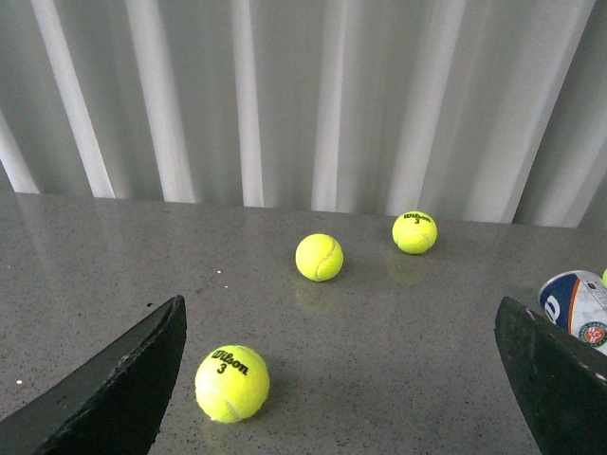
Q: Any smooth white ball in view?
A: no
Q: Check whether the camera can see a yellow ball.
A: yes
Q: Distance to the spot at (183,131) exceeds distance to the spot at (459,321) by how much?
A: Roughly 16.4 cm.
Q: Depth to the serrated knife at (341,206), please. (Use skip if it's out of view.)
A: skip
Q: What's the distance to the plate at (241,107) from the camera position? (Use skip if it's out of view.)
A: skip
